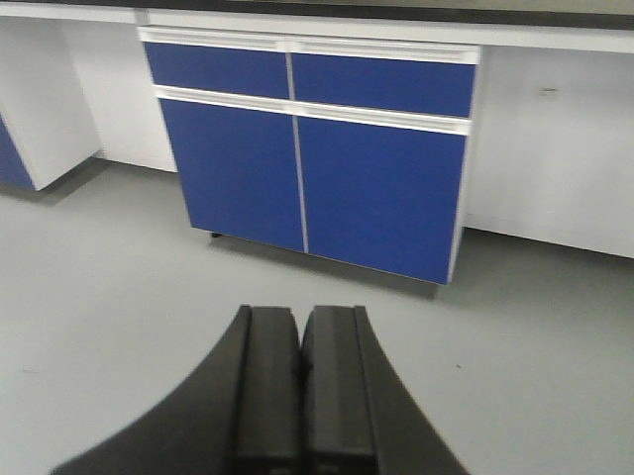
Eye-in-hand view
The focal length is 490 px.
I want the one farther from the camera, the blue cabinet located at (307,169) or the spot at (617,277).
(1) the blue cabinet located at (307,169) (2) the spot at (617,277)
2
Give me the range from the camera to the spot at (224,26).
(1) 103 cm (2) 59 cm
1
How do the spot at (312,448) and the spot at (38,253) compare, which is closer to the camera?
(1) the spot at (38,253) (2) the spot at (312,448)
2
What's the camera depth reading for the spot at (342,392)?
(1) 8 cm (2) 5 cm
1
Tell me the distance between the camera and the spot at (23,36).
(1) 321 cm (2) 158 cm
2
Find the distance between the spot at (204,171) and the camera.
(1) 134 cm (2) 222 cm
1
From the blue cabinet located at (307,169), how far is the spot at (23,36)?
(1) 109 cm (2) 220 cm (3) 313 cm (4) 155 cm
1
